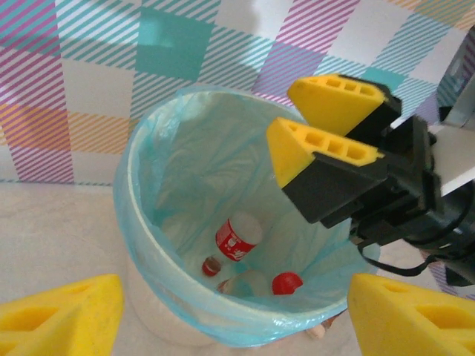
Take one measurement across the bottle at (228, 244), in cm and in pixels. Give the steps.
Actual size ≈ 5.4 cm
Opposite edges: (217, 233), (241, 257)
Size in pixels = √((241 − 217)² + (257 − 233)²) = 34 px
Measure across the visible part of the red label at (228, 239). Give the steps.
Actual size ≈ 5.5 cm
Opposite edges: (219, 230), (244, 254)
Size in pixels = √((244 − 219)² + (254 − 230)²) = 35 px
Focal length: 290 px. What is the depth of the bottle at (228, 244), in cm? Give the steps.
Distance = focal length × actual size ÷ size in pixels = 290 × 5.4 ÷ 34 = 46.1 cm
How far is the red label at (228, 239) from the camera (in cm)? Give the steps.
Distance = focal length × actual size ÷ size in pixels = 290 × 5.5 ÷ 35 = 45.6 cm
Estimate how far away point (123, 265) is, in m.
0.483
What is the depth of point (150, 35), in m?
0.360
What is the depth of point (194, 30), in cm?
36.5
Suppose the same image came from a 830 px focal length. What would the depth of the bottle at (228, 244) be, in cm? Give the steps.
Distance = focal length × actual size ÷ size in pixels = 830 × 5.4 ÷ 34 = 131.8 cm
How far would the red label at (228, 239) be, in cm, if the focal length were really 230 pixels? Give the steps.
Distance = focal length × actual size ÷ size in pixels = 230 × 5.5 ÷ 35 = 36.1 cm
